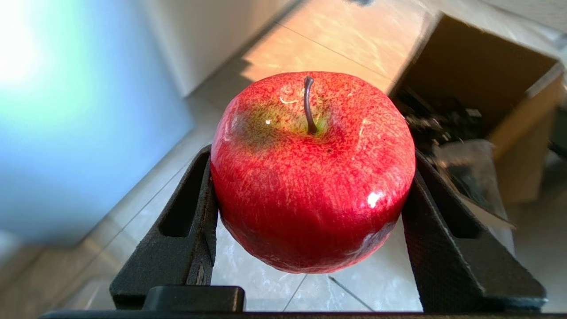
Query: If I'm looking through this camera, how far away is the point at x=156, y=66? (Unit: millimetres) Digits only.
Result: 822
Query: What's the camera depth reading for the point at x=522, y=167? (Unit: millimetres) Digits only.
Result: 771
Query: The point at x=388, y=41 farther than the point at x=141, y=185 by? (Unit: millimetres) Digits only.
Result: 359
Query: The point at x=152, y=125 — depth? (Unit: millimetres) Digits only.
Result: 934
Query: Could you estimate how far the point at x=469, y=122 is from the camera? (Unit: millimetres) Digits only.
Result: 1070
